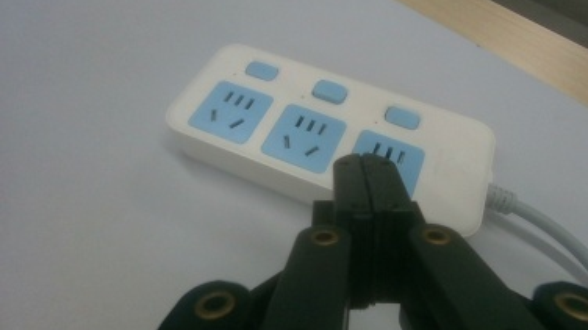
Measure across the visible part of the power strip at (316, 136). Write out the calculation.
Real size: about 16.4 cm
Edge pixels: (184, 92), (485, 192)
Size in pixels = sqrt((485 - 184)^2 + (192 - 92)^2) = 317 px
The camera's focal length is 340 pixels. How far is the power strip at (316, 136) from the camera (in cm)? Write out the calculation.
Distance from the camera = focal length * real size / size in pixels = 340 * 16.4 / 317 = 17.6 cm
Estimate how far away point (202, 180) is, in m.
0.190
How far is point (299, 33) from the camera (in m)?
0.259
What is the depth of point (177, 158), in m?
0.197
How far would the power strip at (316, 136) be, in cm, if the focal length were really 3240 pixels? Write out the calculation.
Distance from the camera = focal length * real size / size in pixels = 3240 * 16.4 / 317 = 167.6 cm
